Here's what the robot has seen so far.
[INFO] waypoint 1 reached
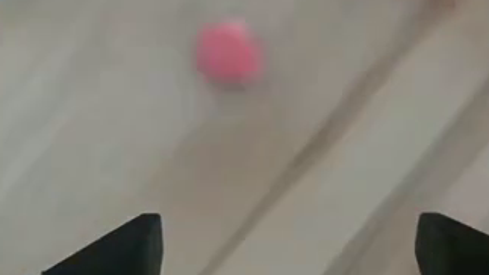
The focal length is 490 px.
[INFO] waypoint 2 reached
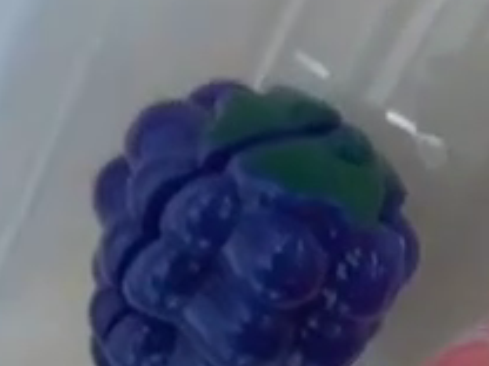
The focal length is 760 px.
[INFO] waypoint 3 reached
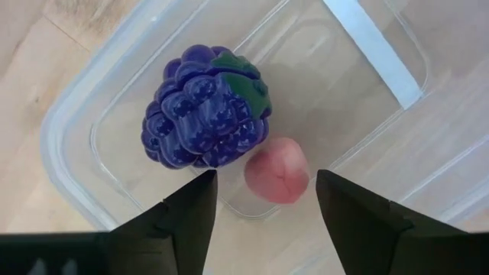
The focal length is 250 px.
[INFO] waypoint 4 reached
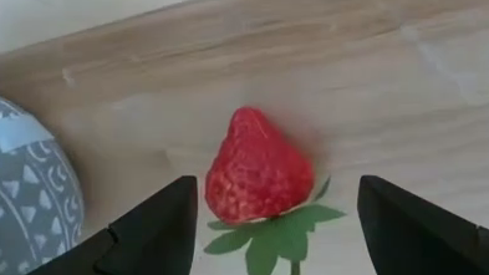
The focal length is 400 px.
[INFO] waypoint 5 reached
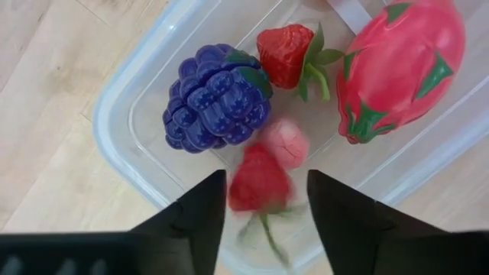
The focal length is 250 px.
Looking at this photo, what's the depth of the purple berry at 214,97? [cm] Around 10.7 cm
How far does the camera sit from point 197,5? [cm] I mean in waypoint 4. Around 11.9 cm
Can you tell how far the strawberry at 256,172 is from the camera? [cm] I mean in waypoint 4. Around 11.2 cm
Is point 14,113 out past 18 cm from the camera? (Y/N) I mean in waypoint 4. N
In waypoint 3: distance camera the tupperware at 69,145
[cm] Around 14.2 cm
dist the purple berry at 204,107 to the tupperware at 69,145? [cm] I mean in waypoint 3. Around 10.3 cm
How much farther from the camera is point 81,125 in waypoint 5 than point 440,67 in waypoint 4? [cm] 5.4 cm
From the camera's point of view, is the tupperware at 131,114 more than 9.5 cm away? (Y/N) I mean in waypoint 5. Y
